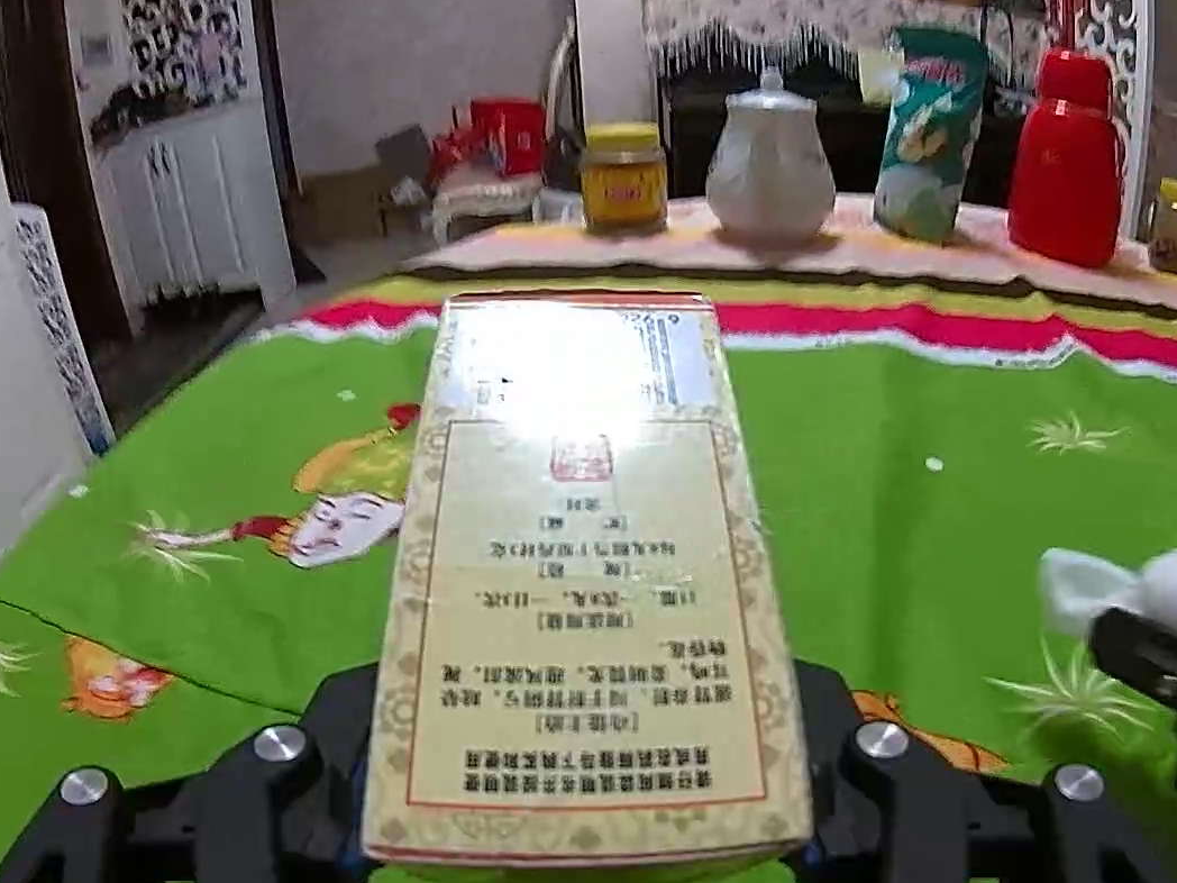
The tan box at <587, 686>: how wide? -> ~50mm
